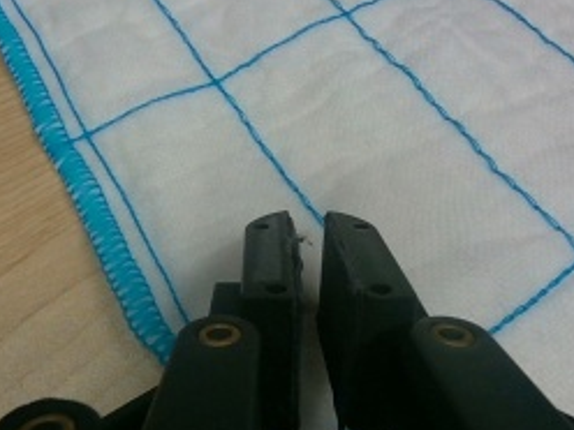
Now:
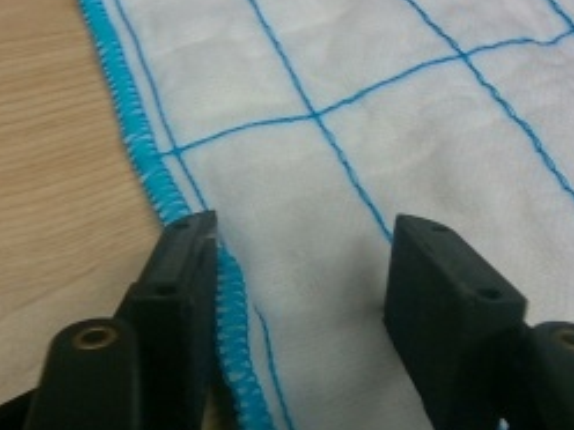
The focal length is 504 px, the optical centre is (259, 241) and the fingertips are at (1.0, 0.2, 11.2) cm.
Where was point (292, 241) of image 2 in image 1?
[198, 204]
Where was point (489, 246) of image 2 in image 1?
[383, 176]
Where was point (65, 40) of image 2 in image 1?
out of view
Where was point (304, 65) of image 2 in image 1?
[201, 38]
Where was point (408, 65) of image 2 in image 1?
[297, 28]
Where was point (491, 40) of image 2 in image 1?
out of view
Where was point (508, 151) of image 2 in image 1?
[392, 92]
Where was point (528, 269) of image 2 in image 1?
[421, 191]
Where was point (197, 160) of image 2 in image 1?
[107, 141]
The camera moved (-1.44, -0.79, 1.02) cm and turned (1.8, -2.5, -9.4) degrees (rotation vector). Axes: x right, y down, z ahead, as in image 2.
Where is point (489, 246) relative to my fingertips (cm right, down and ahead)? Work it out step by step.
In image 1: (383, 176)
Lens distortion: small
With the camera's turn undone = (383, 176) rotated by (-1.8, 2.5, 9.4) degrees = (414, 214)
Disparity in x = 414 - 489 = -75 px
Pixels from centre = 414 - 259 = 155 px
Depth = (focal length * move right - pixels from centre * move ahead) / disparity = (504 * (-1.44) - 155 * 1.02) / (-75) = (-725.76 - 158.1) / (-75) = -883.86 / (-75) = 11.8 cm
Right of the camera = (x - centre x) * depth / focal length = (489 - 259) * 11.8 / 504 = 5.4 cm
Down from the camera = (y - centre y) * depth / focal length = (246 - 241) * 11.8 / 504 = 0.1 cm
From the fingertips = (right, down, depth) - fingertips = (5.4, 0.1, 11.8) - (1.0, 0.2, 11.2) = (4.4, -0.1, 0.6) cm
Would the fingertips close on that exact spot? maybe
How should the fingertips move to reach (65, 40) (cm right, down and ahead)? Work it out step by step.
In image 1: out of view, so can't triangulate
Depth by eye ~ 14.7 cm
Right of the camera = (x - centre x) * depth / focal length = (65 - 259) * 14.7 / 504 = -5.7 cm
Down from the camera = (y - centre y) * depth / focal length = (40 - 241) * 14.7 / 504 = -5.9 cm
From the fingertips = (right, down, depth) - fingertips = (-5.7, -5.9, 14.7) - (1.0, 0.2, 11.2) = (-6.7, -6.1, 3.5) cm
Would the fingertips close on that exact spot? no
